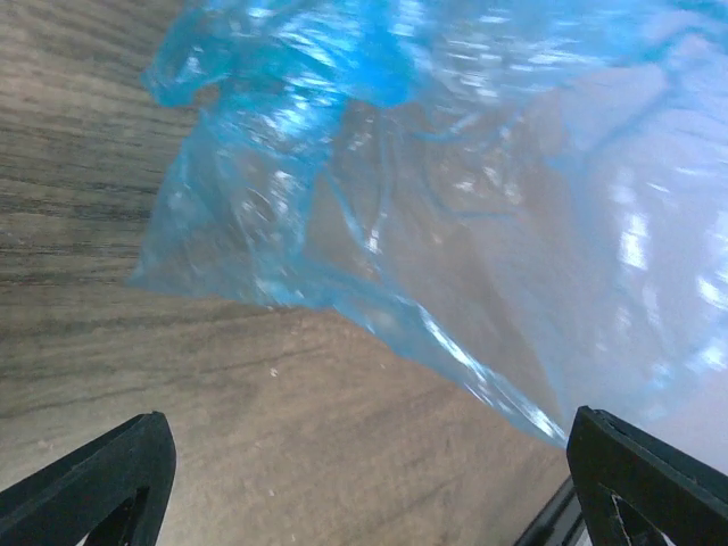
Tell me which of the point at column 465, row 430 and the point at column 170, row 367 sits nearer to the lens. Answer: point at column 170, row 367
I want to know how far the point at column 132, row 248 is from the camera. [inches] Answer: 6.1
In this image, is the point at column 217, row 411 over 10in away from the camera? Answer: no
